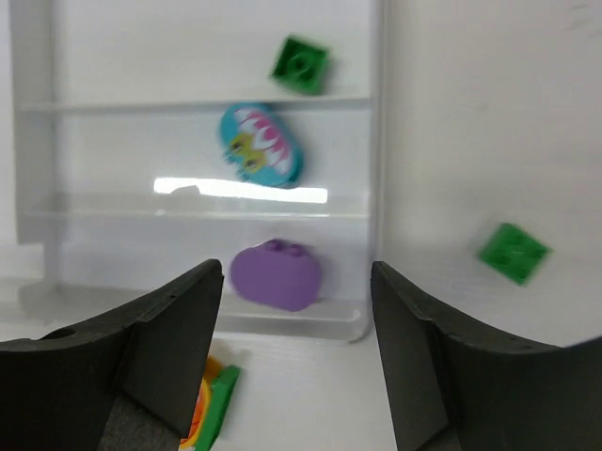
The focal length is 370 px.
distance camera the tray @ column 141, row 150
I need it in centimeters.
29.4 cm.
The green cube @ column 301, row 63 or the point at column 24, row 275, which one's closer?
The green cube @ column 301, row 63.
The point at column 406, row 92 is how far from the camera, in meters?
0.268 m.
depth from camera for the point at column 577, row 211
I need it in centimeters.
25.7 cm.
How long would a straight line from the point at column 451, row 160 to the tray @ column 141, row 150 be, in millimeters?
238 mm.
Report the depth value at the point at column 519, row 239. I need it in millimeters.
246 mm.
